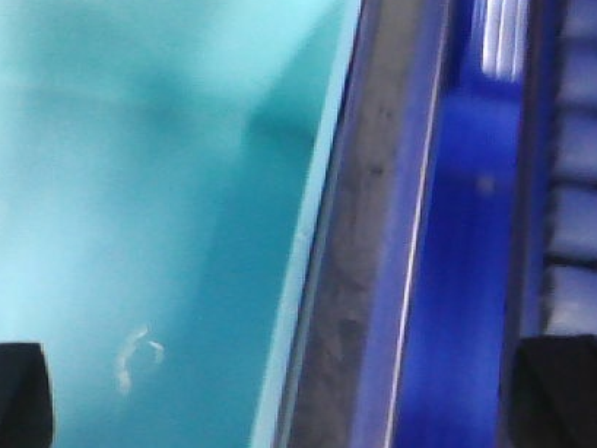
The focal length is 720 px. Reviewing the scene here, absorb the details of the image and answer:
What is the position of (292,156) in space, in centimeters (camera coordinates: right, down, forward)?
(-0.3, -2.9, 31.0)

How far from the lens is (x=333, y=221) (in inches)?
10.76

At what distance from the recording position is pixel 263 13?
0.257 m

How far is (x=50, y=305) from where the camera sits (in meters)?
0.279

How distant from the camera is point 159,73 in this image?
288mm

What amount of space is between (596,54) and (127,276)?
24.1 centimetres

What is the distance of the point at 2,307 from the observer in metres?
0.278

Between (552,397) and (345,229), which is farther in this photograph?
(345,229)

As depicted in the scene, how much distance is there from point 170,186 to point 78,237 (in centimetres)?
4.2

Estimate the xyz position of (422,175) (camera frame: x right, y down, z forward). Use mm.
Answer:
(49, -19, 288)

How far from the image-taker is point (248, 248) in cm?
29.3

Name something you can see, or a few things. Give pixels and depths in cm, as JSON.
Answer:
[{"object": "steel bar", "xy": [368, 275], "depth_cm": 27.2}]

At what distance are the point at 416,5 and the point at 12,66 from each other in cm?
17.5

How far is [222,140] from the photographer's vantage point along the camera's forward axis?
0.308 metres

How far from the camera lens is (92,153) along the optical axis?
30.2 centimetres

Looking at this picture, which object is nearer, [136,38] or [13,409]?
[13,409]

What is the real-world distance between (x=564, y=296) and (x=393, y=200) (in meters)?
0.086

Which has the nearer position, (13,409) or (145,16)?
(13,409)
